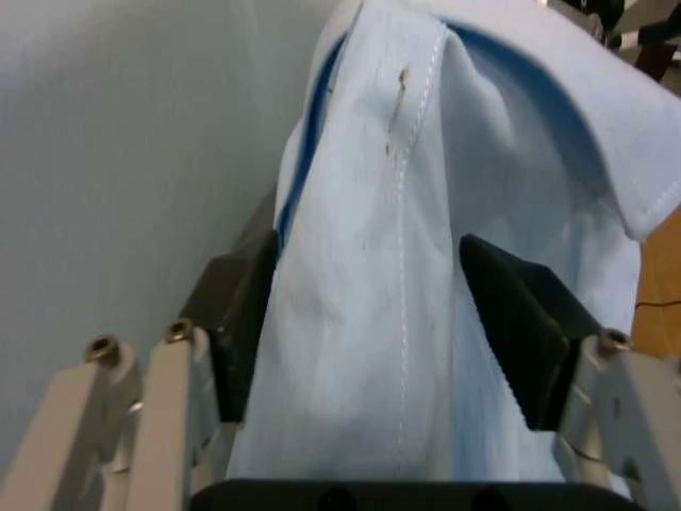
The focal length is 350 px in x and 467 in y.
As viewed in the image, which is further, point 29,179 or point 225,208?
point 225,208

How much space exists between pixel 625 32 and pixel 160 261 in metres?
0.656

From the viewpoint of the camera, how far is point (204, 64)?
54.0 cm

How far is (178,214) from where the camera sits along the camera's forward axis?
0.533 meters

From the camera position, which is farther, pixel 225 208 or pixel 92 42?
pixel 225 208

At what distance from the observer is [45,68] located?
1.200ft

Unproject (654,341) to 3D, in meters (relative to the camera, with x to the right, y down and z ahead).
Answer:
(0.779, 0.153, 0.843)

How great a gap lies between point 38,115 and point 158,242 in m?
0.182

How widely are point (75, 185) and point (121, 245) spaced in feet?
0.263

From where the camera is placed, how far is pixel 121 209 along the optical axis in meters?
0.454

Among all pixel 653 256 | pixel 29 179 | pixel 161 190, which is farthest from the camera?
pixel 653 256

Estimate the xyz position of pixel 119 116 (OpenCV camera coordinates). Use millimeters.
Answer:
(-278, -135, 436)

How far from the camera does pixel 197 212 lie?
0.566 metres

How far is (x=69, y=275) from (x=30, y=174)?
0.094m

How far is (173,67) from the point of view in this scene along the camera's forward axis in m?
0.493

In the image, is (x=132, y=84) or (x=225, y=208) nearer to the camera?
(x=132, y=84)

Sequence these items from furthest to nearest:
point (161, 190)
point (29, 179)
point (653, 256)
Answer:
point (653, 256), point (161, 190), point (29, 179)

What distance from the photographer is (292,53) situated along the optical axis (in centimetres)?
63.8

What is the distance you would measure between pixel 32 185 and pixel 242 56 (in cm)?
35.4

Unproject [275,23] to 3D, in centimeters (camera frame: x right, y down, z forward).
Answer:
(-11.3, -31.4, 61.5)

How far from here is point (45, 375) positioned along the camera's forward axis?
1.308ft

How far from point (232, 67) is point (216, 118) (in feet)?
0.247

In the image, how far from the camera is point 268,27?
61.9 cm
